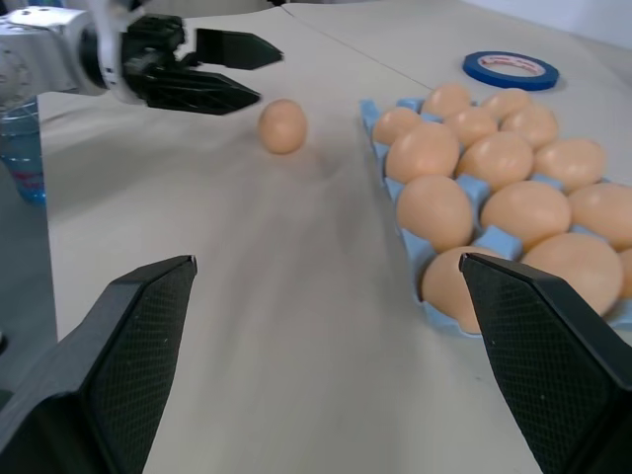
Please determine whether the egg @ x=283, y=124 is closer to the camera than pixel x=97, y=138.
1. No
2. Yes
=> 2
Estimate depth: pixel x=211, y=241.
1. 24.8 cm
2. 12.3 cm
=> 1
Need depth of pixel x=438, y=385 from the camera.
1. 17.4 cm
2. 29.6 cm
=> 1
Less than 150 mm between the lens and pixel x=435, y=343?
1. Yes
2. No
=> 2
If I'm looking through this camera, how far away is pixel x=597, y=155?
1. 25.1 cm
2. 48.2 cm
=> 1
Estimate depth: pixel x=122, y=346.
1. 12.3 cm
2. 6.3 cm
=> 2
